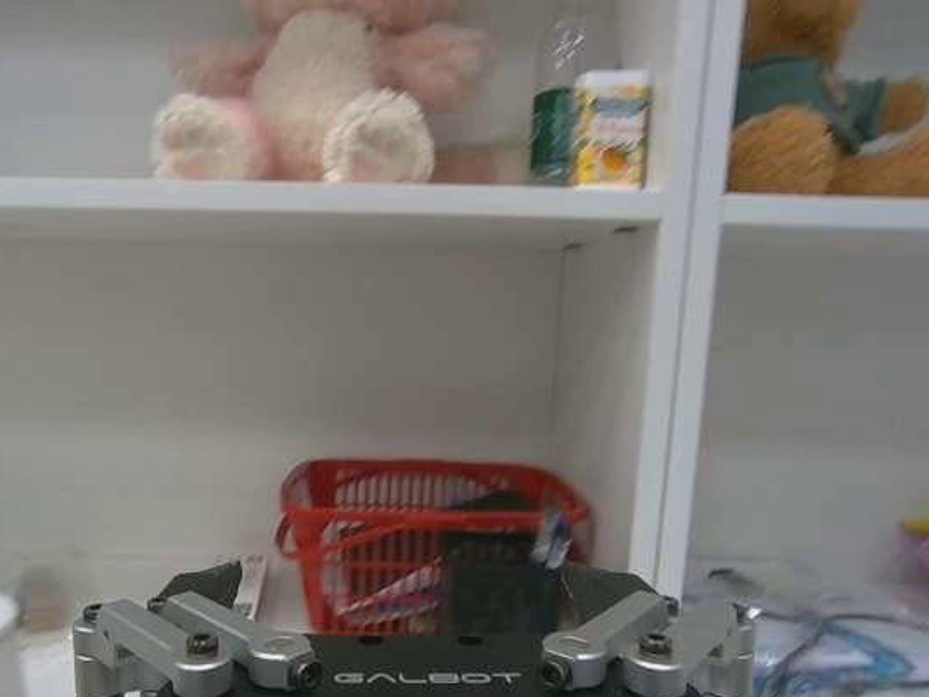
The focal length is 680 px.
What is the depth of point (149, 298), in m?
0.667
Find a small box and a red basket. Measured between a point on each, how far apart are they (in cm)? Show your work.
Small box: at (611, 99), depth ≈ 43.6 cm
Red basket: at (369, 526), depth ≈ 51.1 cm
Difference in the image plane ≈ 32.9 cm
Depth difference = 51.1 − 43.6 = 7.5 cm
Distance = √(difference in the image plane² + depth difference²) = √(32.9² + 7.5²) = 33.7 cm
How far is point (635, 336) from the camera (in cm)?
45.6
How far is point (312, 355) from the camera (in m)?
0.673
